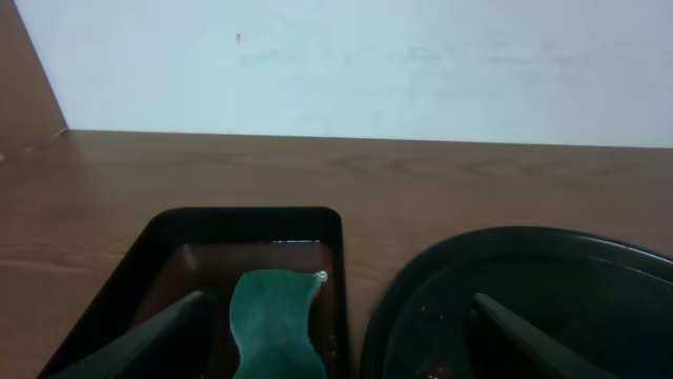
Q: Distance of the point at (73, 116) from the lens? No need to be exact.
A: 24 in
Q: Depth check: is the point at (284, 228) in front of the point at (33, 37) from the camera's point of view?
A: yes
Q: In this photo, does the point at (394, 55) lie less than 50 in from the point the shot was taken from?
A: yes
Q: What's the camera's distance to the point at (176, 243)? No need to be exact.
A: 14 in
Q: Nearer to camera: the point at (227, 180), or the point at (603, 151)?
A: the point at (227, 180)
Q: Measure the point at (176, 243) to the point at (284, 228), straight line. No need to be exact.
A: 4 in
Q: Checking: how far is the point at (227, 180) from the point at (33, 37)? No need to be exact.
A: 16 in
